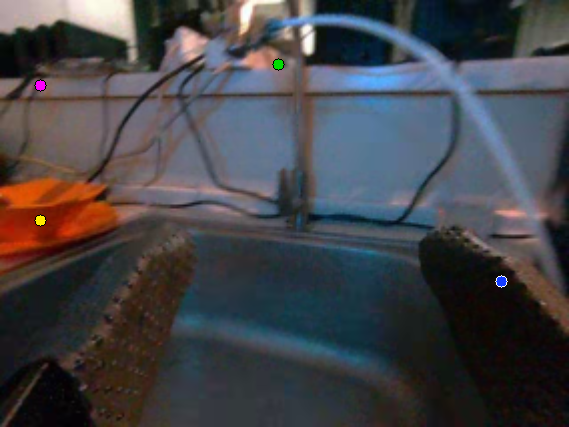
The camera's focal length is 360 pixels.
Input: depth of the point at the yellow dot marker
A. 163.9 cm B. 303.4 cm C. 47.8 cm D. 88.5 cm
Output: C. 47.8 cm
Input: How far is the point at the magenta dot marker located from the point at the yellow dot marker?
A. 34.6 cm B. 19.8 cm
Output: A. 34.6 cm
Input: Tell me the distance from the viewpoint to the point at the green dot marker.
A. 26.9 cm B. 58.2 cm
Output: B. 58.2 cm
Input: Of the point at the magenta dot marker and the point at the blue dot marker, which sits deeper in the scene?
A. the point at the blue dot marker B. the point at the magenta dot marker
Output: B. the point at the magenta dot marker
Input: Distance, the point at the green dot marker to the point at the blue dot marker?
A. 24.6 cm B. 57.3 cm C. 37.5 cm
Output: B. 57.3 cm
